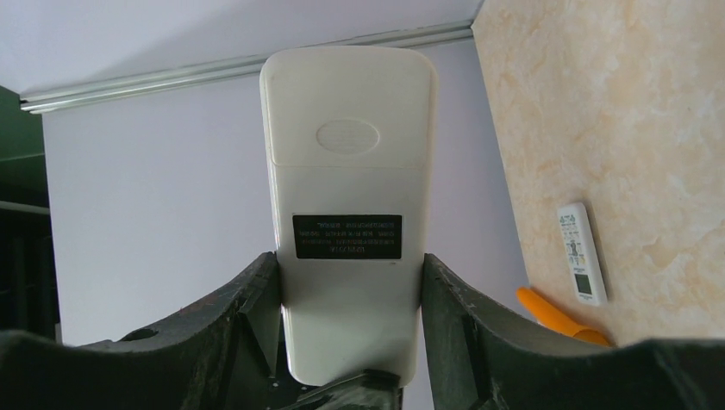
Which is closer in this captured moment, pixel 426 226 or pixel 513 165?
pixel 426 226

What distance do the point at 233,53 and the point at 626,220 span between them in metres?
0.740

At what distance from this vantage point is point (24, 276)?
2514 mm

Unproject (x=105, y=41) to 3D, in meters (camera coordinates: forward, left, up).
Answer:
(0.664, 0.461, 0.293)

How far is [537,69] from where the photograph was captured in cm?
53.8

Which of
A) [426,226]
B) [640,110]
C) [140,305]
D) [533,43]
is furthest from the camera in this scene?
[140,305]

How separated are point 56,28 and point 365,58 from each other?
2.482 ft

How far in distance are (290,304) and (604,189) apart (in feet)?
1.428

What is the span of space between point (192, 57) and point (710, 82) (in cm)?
79.8

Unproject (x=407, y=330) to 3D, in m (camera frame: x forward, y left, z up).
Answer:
(0.141, -0.017, -0.048)

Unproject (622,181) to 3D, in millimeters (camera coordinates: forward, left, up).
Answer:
(406, -286, 26)

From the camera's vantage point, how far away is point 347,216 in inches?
4.82

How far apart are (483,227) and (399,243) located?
0.675 metres

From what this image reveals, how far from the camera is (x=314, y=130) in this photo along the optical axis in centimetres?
11.4

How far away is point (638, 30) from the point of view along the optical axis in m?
0.353

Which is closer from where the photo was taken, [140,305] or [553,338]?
[553,338]

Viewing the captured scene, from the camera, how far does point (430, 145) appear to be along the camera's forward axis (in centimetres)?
11.5

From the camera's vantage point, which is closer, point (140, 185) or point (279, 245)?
point (279, 245)

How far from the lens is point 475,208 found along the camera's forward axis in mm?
764

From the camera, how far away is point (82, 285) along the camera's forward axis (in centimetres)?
74.3

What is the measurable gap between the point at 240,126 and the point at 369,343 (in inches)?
28.46

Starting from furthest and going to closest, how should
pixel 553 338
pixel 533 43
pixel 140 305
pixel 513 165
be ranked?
pixel 140 305, pixel 513 165, pixel 533 43, pixel 553 338

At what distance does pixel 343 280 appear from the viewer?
0.435ft
